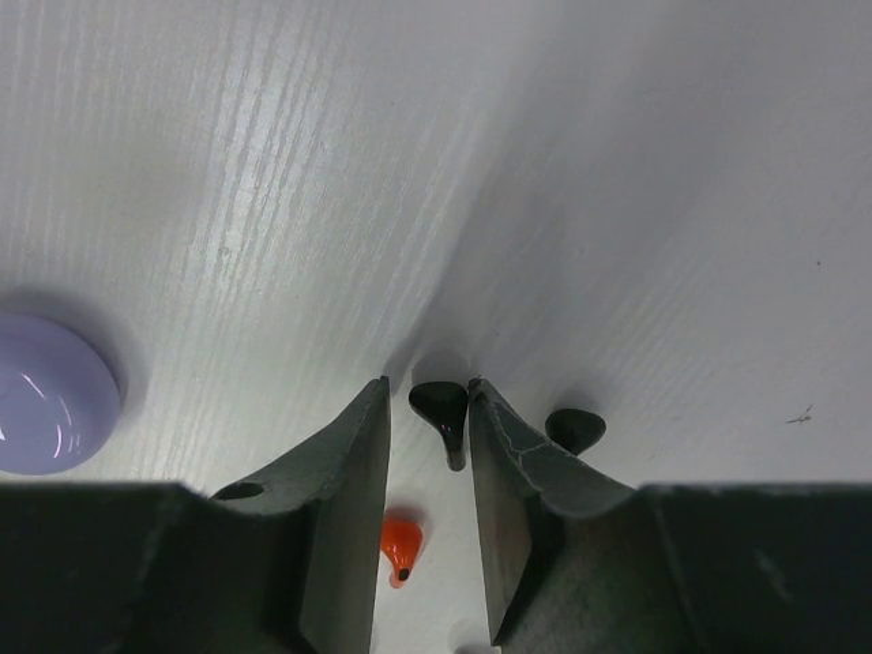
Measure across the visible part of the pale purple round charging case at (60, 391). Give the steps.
True size ≈ 4.1 cm
Opposite edges: (60, 326), (60, 470)
Size in the image = 470 - 326 = 144 px
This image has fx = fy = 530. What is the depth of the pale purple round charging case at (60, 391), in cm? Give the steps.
Depth = focal length × true size / size in the image = 530 × 4.1 / 144 = 15.1 cm
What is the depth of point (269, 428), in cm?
16.2
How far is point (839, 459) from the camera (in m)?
0.158
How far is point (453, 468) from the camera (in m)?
0.162
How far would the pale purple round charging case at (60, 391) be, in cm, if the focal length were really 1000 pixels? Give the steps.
Depth = focal length × true size / size in the image = 1000 × 4.1 / 144 = 28.5 cm
